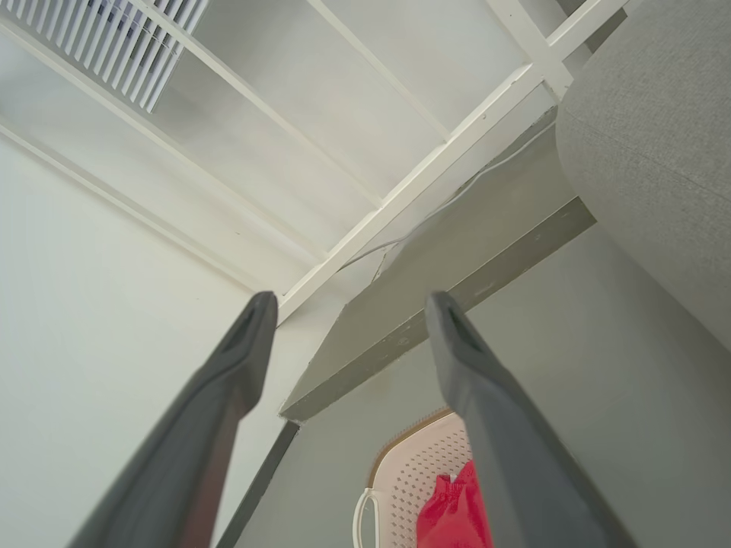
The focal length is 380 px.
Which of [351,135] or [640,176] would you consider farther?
[351,135]

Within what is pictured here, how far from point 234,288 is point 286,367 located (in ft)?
0.89

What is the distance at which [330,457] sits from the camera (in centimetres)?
89.9

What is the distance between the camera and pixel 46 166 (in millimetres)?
777

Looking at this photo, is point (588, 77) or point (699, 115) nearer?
point (699, 115)

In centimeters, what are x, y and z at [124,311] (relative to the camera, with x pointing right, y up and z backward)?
(-57.9, -9.1, -85.7)

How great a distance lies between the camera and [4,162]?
0.74m

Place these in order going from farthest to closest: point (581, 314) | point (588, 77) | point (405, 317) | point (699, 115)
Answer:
point (405, 317) → point (581, 314) → point (588, 77) → point (699, 115)

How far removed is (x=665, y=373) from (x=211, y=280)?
919 millimetres

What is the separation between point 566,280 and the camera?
2.217ft

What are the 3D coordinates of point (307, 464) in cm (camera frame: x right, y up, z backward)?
(-14.7, -49.1, -94.9)

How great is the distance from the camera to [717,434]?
1.343 ft

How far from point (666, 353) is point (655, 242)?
256mm

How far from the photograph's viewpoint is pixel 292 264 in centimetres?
106.7

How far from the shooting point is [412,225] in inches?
43.15

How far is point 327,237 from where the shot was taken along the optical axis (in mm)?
1138

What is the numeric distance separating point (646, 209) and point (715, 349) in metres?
0.28

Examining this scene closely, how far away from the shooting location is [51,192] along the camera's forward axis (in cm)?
78.3

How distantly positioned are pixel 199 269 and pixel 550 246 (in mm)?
808

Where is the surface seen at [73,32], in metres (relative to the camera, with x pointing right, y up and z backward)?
(-0.559, 0.466, -0.652)

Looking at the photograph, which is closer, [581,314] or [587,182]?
[587,182]

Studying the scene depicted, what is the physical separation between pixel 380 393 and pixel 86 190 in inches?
33.14

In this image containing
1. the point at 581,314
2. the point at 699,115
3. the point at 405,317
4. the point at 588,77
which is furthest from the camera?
the point at 405,317
